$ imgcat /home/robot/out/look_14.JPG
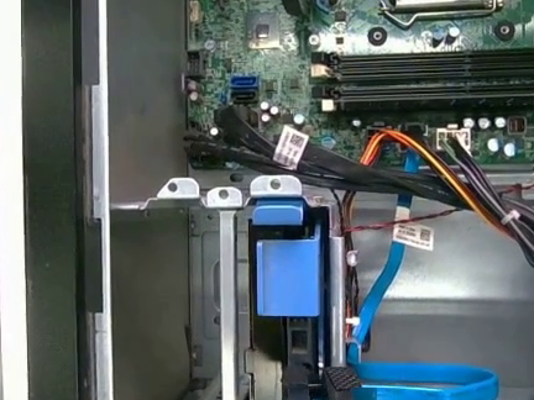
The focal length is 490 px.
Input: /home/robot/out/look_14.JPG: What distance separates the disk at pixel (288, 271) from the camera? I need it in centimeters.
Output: ~16.7 cm
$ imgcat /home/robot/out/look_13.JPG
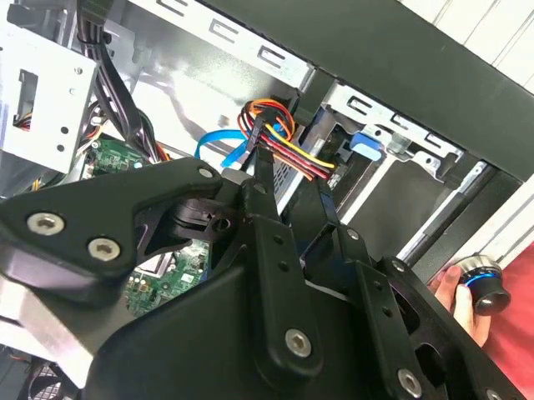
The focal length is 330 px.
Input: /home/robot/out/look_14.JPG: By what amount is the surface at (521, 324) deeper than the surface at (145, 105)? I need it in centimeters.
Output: ~5.9 cm
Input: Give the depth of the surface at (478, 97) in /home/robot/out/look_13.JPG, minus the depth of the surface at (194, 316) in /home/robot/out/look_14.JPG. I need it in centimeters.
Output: -17.6 cm
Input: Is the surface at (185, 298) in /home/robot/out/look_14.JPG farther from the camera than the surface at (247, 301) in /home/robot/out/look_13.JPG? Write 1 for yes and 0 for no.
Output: 1
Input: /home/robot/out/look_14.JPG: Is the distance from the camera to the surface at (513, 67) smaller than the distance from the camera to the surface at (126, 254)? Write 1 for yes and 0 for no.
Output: 0
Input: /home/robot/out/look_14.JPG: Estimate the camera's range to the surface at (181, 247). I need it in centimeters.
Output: ~31.4 cm
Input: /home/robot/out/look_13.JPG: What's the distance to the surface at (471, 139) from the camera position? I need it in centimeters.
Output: ~16.3 cm
